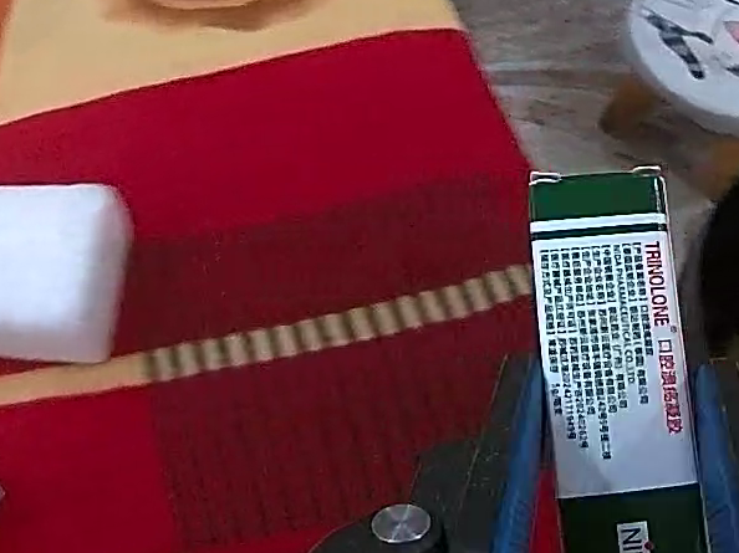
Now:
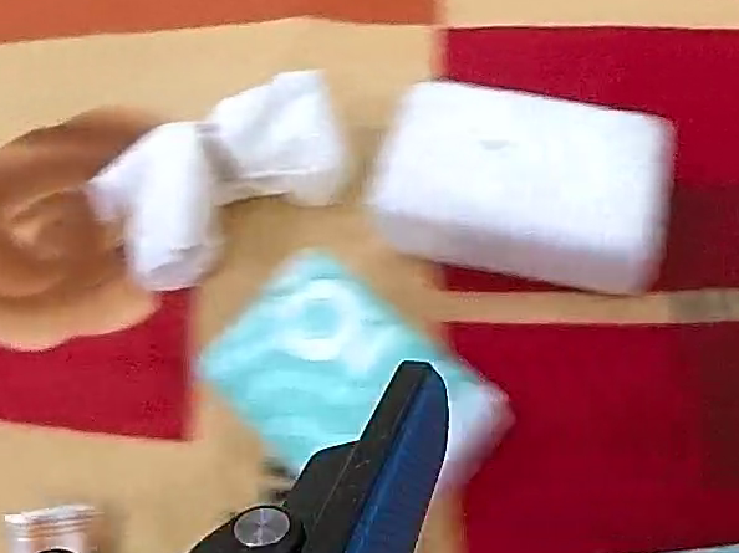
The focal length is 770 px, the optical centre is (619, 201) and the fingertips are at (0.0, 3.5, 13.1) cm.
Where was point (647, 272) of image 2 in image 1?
[102, 340]
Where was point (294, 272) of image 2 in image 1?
out of view
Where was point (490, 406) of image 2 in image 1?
out of view
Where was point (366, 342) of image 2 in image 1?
out of view
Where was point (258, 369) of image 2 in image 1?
out of view
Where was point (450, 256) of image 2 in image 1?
out of view
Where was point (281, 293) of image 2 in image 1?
out of view
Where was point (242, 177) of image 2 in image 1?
out of view
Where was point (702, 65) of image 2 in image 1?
[205, 112]
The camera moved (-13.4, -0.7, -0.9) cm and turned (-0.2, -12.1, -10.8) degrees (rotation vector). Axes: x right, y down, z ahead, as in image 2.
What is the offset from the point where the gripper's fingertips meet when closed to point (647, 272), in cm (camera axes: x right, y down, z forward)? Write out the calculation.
Match in image 1: (102, 340)
Lens distortion: too large to triangulate
Depth by eye ≈ 24.0 cm
Right of the camera = (x - centre x) · depth / focal length = (647 - 619) · 24.0 / 770 = 0.9 cm
Down from the camera = (y - centre y) · depth / focal length = (272 - 201) · 24.0 / 770 = 2.2 cm
From the fingertips = (right, down, depth) - fingertips = (0.9, 2.2, 24.0) - (0.0, 3.5, 13.1) = (0.9, -1.3, 10.9) cm
Between the fingers? no
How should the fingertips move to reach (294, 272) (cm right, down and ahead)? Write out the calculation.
Match in image 1: out of view, so can't triangulate
Depth by eye ≈ 21.2 cm
Right of the camera ≈ -9.6 cm
Down from the camera ≈ 2.1 cm
From the fingertips = (right, down, depth) - fingertips = (-9.6, 2.1, 21.2) - (0.0, 3.5, 13.1) = (-9.6, -1.4, 8.1) cm
Between the fingers? no
